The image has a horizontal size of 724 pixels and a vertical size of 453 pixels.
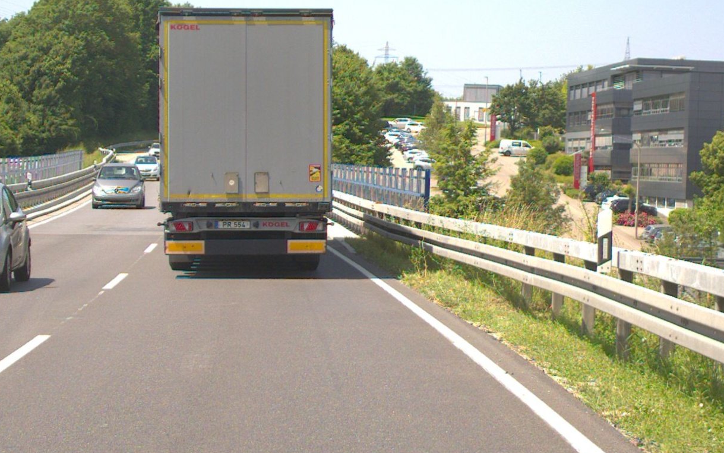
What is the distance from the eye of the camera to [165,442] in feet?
38.7

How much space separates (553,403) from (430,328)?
6719mm

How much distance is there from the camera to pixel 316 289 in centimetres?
2705

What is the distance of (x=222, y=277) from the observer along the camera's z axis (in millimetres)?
29767

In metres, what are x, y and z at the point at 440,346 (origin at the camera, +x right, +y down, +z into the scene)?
(0.73, 1.10, 18.76)

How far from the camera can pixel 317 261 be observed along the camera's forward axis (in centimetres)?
3174

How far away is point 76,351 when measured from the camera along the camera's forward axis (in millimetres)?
17776

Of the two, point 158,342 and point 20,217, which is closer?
point 158,342

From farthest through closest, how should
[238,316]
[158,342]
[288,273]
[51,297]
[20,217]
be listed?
[288,273] → [20,217] → [51,297] → [238,316] → [158,342]

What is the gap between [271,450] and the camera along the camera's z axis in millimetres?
11544

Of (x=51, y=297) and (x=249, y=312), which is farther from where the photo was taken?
(x=51, y=297)

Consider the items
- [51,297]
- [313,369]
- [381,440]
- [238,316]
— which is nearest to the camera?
[381,440]

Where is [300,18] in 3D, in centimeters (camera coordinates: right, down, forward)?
(-89, -298, 2927)

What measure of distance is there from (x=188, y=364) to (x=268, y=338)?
291 cm

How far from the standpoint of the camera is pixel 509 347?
18.6 m

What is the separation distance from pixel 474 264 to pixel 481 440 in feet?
54.1

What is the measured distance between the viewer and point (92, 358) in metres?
17.1

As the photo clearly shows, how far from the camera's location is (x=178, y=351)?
17880 millimetres

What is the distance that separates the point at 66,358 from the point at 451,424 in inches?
223

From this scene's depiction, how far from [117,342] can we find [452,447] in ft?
24.5

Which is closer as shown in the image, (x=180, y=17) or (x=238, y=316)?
(x=238, y=316)

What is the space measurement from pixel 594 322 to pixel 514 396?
6097mm

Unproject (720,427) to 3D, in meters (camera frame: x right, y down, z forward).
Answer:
(2.26, 1.26, 12.90)
